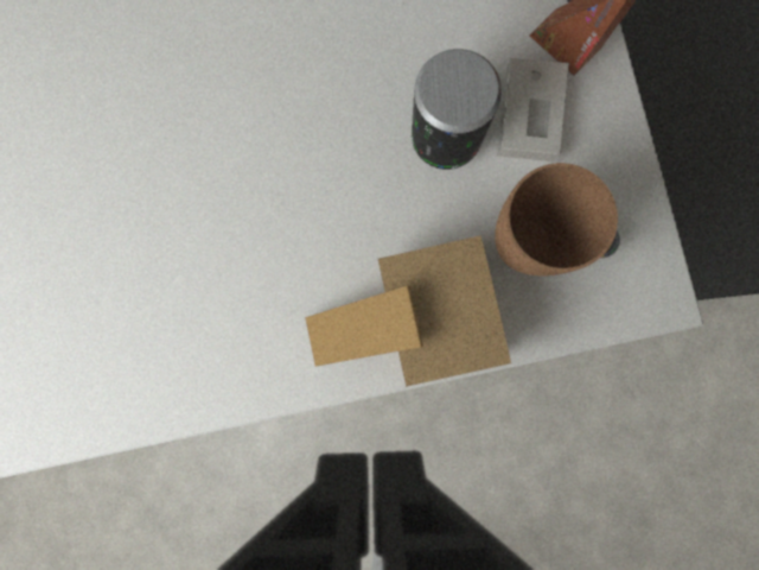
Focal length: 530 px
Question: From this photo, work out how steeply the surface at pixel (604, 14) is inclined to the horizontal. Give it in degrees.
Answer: Approx. 90 deg

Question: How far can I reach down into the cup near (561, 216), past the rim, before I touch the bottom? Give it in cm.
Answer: Approx. 12.2 cm

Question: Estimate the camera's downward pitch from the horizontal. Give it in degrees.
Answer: Approx. 84 deg

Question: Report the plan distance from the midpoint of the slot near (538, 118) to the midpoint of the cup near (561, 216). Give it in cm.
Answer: Approx. 12.3 cm

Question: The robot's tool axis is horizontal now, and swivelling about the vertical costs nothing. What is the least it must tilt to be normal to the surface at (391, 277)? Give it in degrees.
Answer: Approx. 90 deg

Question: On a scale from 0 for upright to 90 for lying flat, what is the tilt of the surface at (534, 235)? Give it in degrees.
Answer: Approx. 90 deg

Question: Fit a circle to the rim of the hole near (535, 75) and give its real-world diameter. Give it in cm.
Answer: Approx. 1.1 cm

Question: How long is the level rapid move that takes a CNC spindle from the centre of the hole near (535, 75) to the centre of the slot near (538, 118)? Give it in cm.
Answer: Approx. 4.4 cm

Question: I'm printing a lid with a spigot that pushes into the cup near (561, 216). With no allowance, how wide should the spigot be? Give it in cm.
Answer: Approx. 8.2 cm

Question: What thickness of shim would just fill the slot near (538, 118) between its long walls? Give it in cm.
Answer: Approx. 2.1 cm

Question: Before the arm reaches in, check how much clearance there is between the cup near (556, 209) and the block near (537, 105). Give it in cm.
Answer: Approx. 5.5 cm

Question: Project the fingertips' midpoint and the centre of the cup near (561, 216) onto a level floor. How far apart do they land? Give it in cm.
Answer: Approx. 18.1 cm

